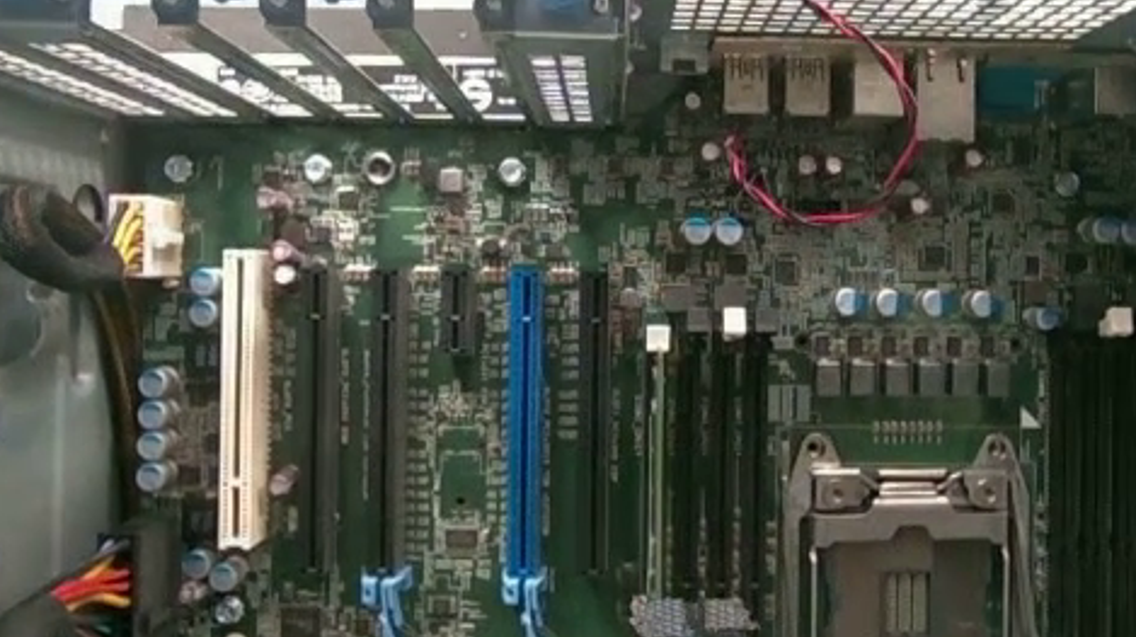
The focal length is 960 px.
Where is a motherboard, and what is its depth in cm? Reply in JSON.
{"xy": [509, 408], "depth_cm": 28.1}
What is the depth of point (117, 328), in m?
0.276
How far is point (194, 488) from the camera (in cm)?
28.4
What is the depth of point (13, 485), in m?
0.238
